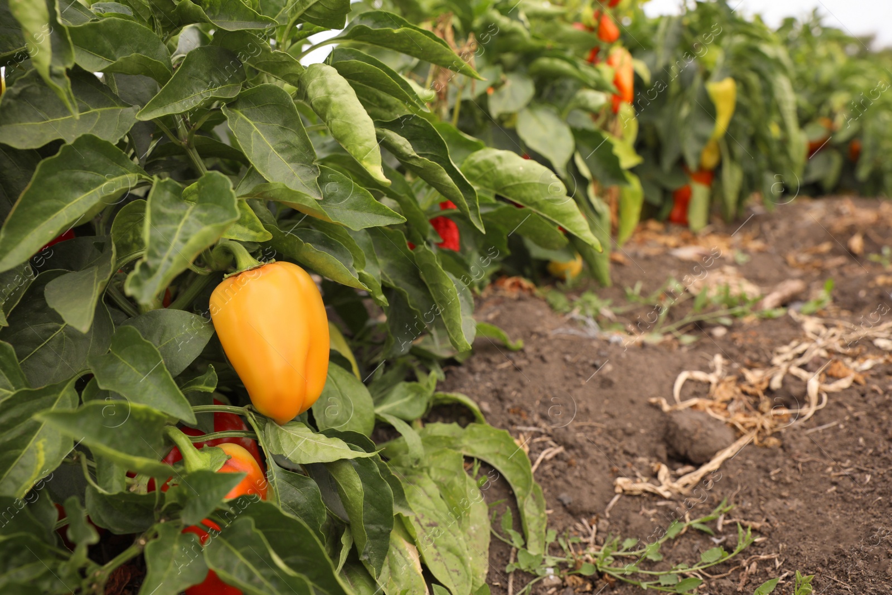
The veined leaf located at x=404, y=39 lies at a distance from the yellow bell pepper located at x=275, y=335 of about 0.223 m.
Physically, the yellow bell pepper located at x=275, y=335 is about 0.095 m in length.
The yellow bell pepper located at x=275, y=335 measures 0.067 m across.
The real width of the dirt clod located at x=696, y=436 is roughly 0.058 m.
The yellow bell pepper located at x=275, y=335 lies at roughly 0.516 m from the camera.
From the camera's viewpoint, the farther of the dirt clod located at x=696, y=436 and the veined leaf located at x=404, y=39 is the dirt clod.
